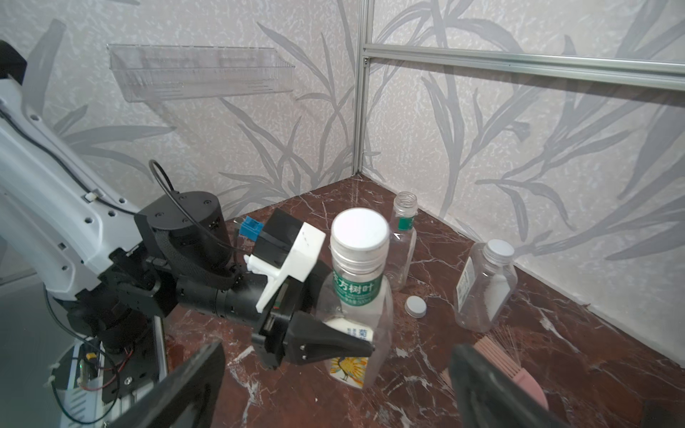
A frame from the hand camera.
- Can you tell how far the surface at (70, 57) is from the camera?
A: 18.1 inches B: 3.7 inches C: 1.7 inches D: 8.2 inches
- A: 18.1 inches
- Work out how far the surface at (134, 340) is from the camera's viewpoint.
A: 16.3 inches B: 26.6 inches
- A: 16.3 inches
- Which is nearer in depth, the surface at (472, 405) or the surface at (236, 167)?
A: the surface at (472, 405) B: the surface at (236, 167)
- A: the surface at (472, 405)
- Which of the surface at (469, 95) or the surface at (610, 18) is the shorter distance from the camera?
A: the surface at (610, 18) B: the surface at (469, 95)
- A: the surface at (610, 18)
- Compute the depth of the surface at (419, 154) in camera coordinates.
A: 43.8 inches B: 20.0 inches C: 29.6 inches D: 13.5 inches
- C: 29.6 inches
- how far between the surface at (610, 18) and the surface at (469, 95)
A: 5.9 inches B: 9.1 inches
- B: 9.1 inches
